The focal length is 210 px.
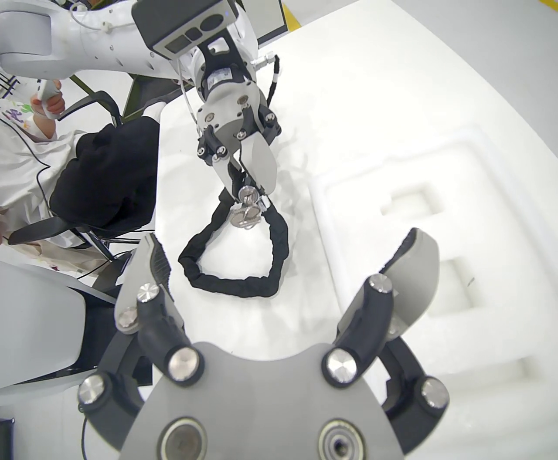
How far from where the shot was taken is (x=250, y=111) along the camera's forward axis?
7.66 inches

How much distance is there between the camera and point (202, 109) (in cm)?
22.4

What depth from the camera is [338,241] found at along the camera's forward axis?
0.234 metres

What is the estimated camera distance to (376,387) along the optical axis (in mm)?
178

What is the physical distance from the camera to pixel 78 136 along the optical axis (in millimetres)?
655

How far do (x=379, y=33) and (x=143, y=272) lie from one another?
542 millimetres

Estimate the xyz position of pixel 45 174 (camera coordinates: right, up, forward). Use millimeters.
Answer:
(-639, 146, 554)

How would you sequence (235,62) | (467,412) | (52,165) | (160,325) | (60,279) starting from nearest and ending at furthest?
1. (160,325)
2. (467,412)
3. (235,62)
4. (60,279)
5. (52,165)

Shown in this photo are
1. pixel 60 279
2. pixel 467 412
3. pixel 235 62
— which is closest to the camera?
pixel 467 412

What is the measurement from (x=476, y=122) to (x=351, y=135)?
6.46 inches

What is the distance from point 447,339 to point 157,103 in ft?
2.848

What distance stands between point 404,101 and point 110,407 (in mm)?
428

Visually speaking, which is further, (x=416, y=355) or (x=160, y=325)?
(x=416, y=355)

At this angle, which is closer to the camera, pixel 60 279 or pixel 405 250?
pixel 405 250

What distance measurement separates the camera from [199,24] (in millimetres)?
133

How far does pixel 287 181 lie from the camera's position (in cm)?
33.4

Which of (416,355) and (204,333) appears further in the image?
(204,333)

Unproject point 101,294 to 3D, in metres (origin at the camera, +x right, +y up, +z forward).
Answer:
(-0.481, -0.198, 0.579)

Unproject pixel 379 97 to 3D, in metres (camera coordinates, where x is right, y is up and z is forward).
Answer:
(0.177, 0.206, 0.320)

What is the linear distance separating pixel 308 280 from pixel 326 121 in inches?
10.25

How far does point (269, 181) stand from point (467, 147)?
22.7cm

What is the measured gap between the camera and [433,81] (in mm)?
292

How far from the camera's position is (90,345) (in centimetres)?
52.2
